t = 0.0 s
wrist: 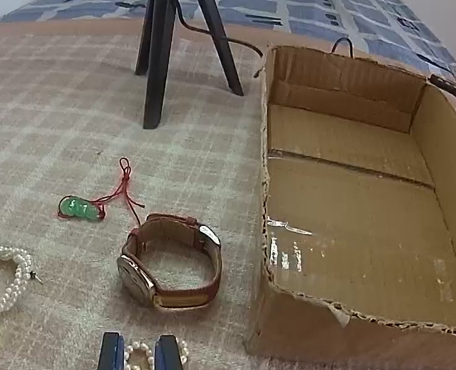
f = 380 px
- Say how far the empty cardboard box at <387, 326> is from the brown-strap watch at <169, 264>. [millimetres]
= 133
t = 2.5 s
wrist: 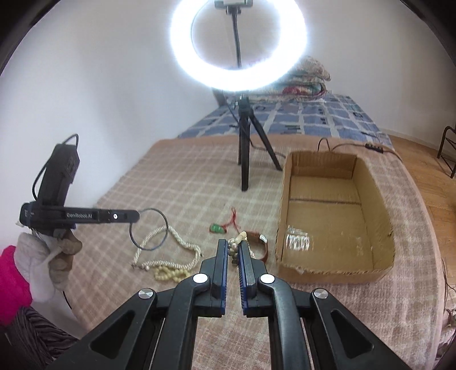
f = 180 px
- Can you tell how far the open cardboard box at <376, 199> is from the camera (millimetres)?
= 220
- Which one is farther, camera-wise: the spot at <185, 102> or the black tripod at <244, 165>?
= spot at <185, 102>
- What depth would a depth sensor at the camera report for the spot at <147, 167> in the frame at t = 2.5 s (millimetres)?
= 602
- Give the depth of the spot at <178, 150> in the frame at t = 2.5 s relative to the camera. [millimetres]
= 639
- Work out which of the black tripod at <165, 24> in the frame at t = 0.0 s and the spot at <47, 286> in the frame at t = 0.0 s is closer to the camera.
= spot at <47, 286> in the frame at t = 0.0 s
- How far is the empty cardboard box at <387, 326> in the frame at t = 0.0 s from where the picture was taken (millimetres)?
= 136
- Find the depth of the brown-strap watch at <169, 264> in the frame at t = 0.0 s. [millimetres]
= 221
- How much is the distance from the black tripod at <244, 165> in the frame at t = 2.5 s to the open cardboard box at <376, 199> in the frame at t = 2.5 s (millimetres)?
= 279
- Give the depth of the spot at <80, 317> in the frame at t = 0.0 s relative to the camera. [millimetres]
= 187
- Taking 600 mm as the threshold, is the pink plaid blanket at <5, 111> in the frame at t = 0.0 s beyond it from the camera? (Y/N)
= N
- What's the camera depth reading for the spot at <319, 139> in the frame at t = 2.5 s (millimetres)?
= 493
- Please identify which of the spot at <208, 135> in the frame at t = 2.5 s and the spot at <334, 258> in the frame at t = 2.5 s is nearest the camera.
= spot at <334, 258> in the frame at t = 2.5 s
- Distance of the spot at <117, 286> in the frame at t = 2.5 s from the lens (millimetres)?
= 264
